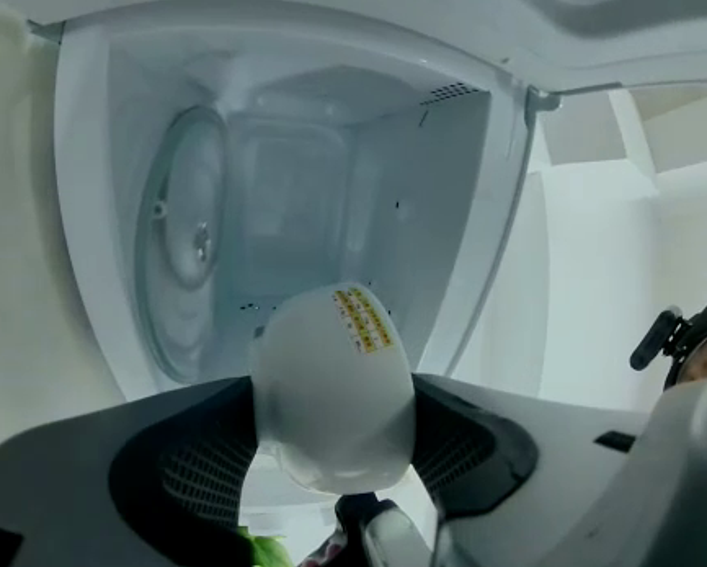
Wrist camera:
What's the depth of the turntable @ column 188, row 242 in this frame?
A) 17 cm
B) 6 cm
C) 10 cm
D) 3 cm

A) 17 cm

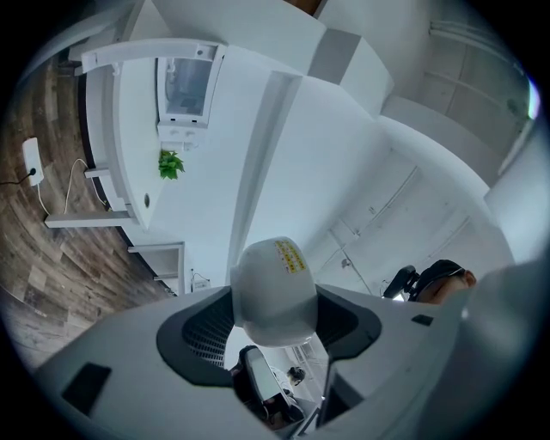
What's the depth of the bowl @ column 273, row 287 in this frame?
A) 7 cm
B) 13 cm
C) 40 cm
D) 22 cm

A) 7 cm

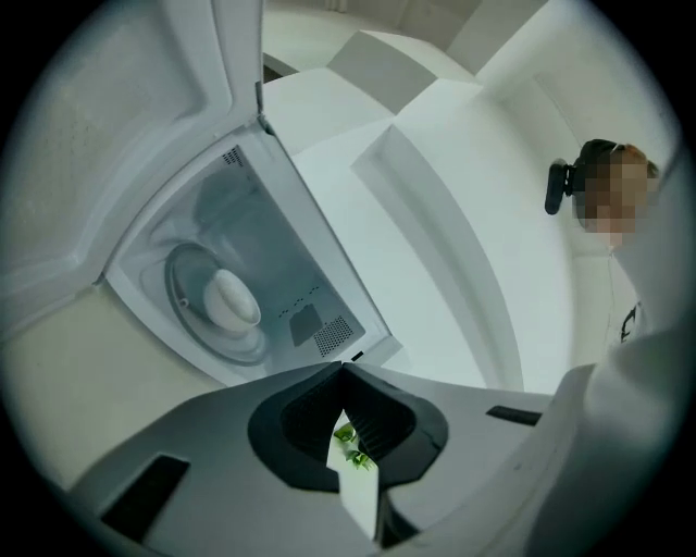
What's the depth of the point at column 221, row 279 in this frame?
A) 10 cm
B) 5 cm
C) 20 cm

C) 20 cm

